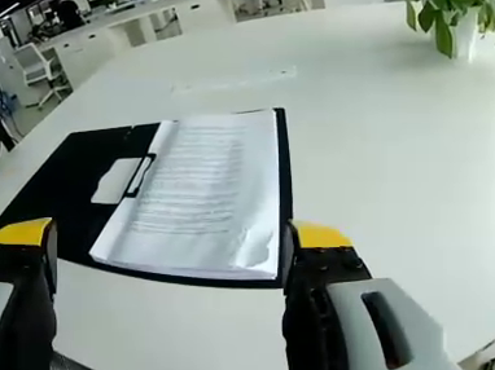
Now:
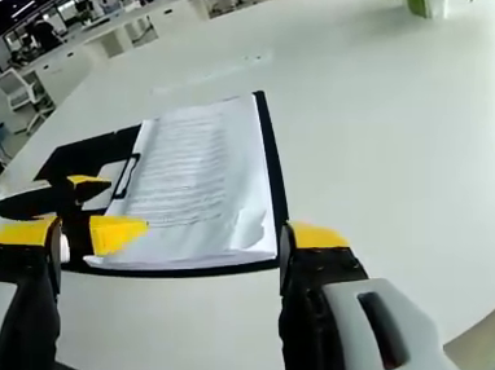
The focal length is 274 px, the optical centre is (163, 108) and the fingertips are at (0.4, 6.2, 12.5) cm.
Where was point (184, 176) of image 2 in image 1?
[197, 185]
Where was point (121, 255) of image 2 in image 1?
[127, 254]
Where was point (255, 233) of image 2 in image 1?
[260, 253]
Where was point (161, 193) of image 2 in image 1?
[172, 198]
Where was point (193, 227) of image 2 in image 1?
[201, 237]
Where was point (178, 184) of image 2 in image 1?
[190, 192]
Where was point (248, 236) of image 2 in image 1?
[253, 256]
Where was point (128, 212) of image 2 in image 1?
[138, 213]
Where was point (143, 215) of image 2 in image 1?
[152, 218]
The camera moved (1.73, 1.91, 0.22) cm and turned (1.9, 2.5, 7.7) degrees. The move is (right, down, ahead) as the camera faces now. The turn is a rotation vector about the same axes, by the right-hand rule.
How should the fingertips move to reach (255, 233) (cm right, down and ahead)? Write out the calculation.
Match in image 1: (260, 253)
Lens distortion: too large to triangulate
Estimated depth: about 22.5 cm
Right of the camera: about 8.6 cm
Down from the camera: about 11.7 cm
Offset = (right, down, depth) - fingertips = (8.6, 11.7, 22.5) - (0.4, 6.2, 12.5) = (8.2, 5.5, 10.0) cm
Would the fingertips close on that exact spot? no
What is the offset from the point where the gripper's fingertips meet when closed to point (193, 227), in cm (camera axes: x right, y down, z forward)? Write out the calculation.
Match in image 1: (201, 237)
Lens distortion: too large to triangulate
Estimated depth: about 26.5 cm
Right of the camera: about 3.1 cm
Down from the camera: about 12.4 cm
Offset = (right, down, depth) - fingertips = (3.1, 12.4, 26.5) - (0.4, 6.2, 12.5) = (2.7, 6.2, 14.0) cm
Would the fingertips close on that exact spot? no
